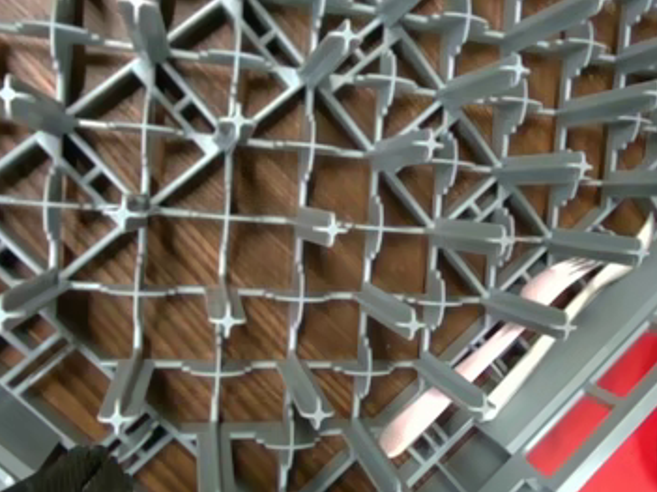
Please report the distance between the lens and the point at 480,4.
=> 33.3 cm
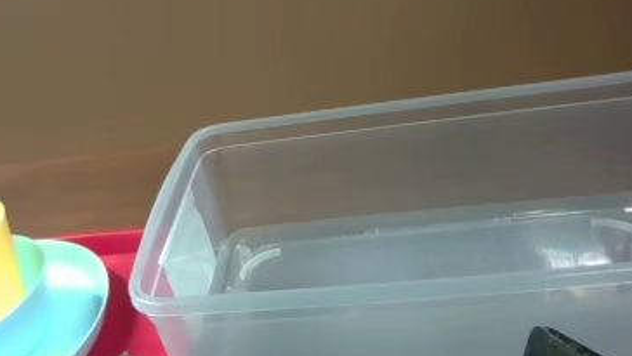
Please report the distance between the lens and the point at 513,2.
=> 57.2 cm
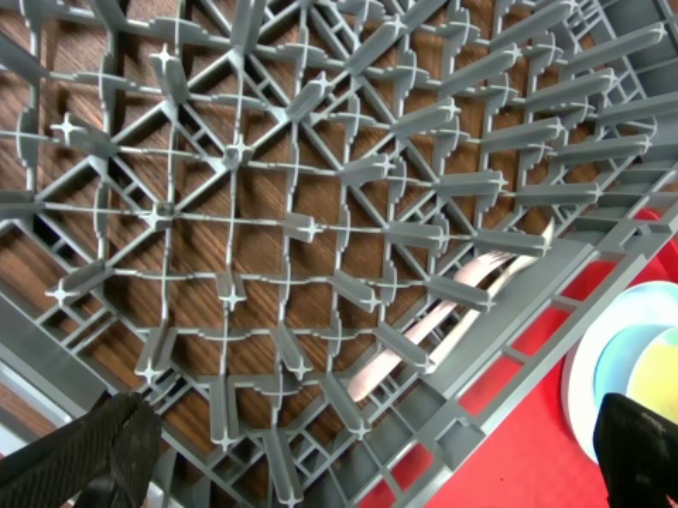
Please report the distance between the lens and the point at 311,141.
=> 31.5 cm
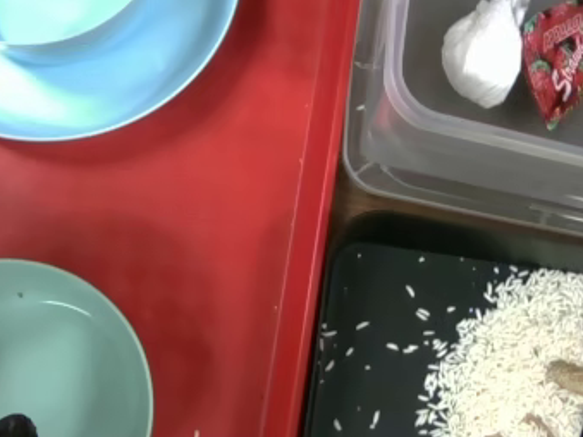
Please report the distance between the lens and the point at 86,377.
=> 26.4 cm
